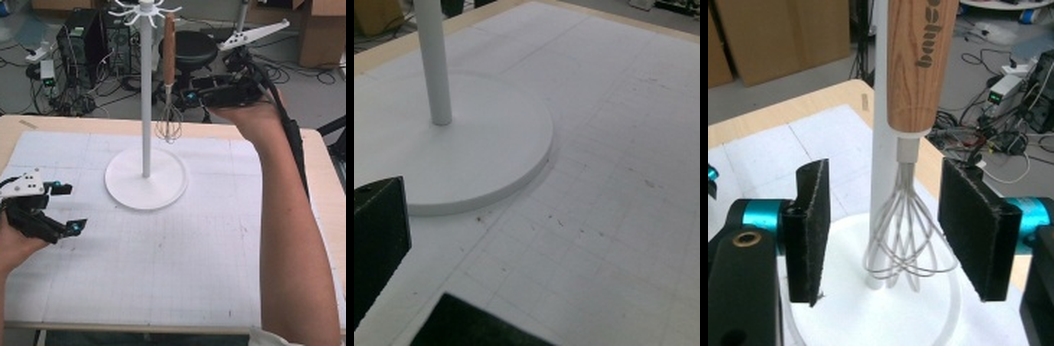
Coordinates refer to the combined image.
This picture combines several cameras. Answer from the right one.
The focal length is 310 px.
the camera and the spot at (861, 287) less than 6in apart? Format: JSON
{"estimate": false}

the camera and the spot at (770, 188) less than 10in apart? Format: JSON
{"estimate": false}

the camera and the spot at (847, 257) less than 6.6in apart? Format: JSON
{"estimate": false}

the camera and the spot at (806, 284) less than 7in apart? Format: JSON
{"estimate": true}

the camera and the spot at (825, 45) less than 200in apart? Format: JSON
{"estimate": true}

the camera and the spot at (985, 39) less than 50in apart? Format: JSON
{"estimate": false}

